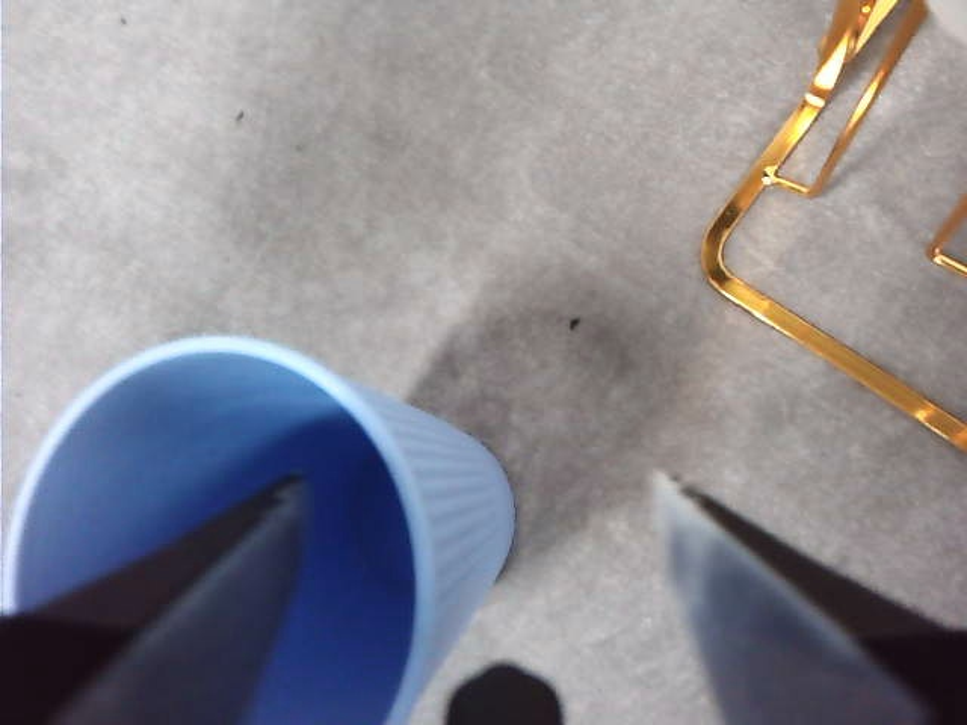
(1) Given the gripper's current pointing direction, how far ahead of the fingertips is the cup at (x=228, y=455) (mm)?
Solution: Approximately 29 millimetres.
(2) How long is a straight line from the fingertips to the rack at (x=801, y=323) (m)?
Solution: Roughly 0.11 metres.
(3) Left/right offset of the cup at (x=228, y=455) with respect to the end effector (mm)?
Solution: Close to 63 millimetres to the left.
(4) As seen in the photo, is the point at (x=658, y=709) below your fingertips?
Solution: Yes.
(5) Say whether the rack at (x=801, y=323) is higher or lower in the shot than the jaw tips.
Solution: The rack at (x=801, y=323) is higher in the shot.
